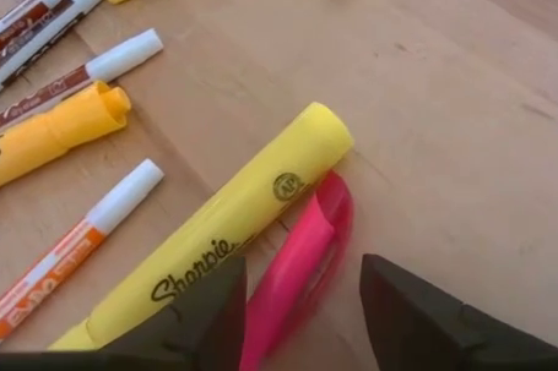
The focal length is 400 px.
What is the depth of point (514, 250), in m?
0.11
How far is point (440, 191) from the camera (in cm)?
11.5
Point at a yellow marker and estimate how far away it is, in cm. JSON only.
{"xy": [90, 115], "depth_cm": 14.2}
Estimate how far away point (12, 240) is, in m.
0.15
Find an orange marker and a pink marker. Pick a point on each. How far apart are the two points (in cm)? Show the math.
Orange marker: at (57, 266), depth ~ 13.3 cm
Pink marker: at (280, 310), depth ~ 10.6 cm
Gap across the image ~ 7.5 cm
Depth gap = 13.3 - 10.6 = 2.7 cm
Distance = sqrt(gap across the image**2 + depth gap**2) = sqrt(7.5**2 + 2.7**2) = 8.0 cm
